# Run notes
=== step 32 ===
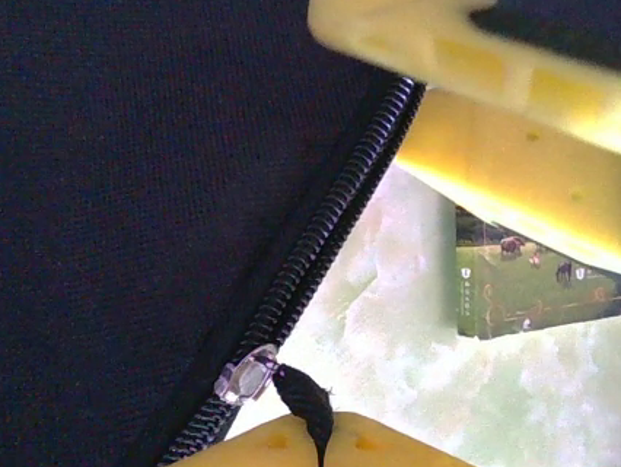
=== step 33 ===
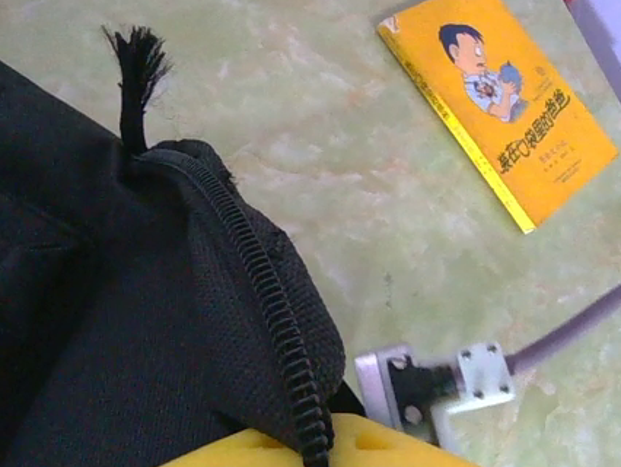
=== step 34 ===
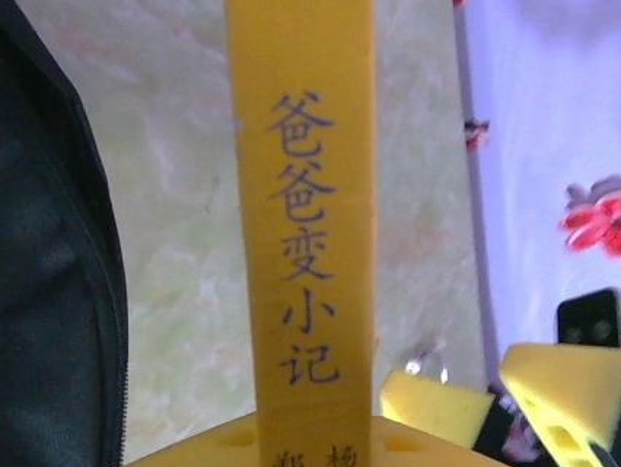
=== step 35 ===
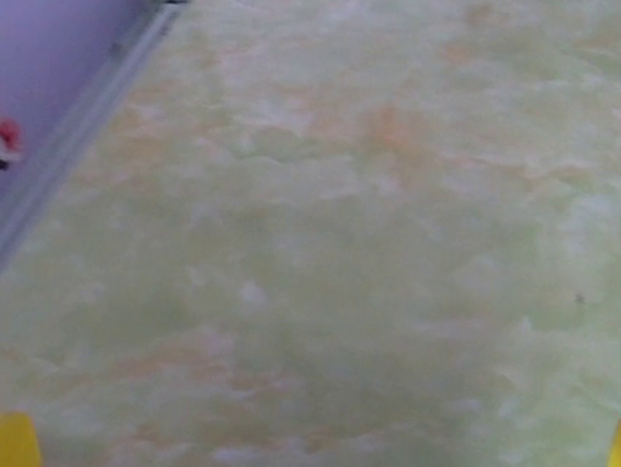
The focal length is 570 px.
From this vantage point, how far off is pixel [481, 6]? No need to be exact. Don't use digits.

Three hundred seventy-nine millimetres.

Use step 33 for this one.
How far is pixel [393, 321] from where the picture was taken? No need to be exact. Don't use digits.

Three hundred ninety-one millimetres.

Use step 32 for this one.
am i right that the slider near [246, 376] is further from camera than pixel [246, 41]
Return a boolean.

False

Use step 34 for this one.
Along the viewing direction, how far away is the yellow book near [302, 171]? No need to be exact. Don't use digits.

Forty-eight millimetres.

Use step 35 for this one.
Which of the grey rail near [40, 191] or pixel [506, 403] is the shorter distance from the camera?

Pixel [506, 403].

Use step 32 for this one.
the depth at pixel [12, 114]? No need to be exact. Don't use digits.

One hundred forty-eight millimetres.

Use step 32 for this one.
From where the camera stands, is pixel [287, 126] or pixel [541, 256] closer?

Pixel [287, 126].

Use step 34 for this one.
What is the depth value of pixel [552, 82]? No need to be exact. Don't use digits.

Six hundred fourteen millimetres.

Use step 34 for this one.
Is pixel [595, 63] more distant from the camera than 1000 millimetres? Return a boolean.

False

